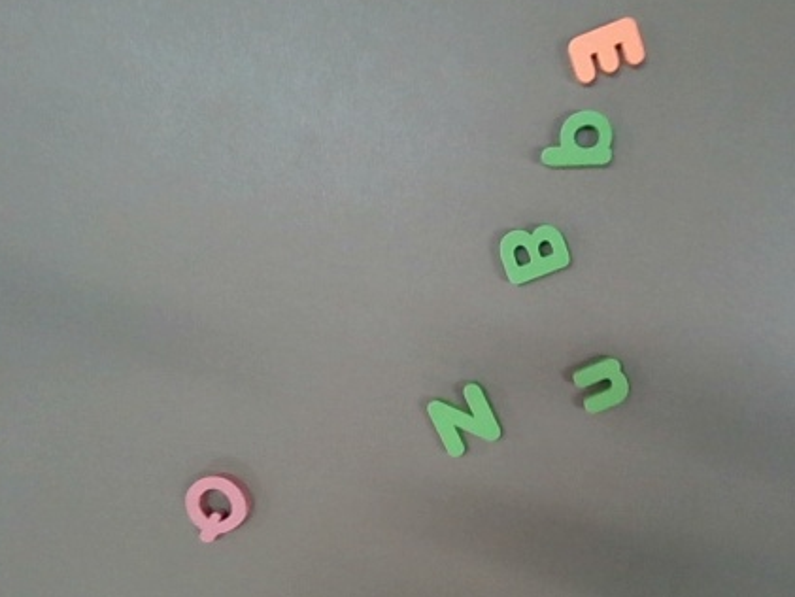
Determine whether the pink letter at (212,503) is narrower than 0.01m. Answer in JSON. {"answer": false}
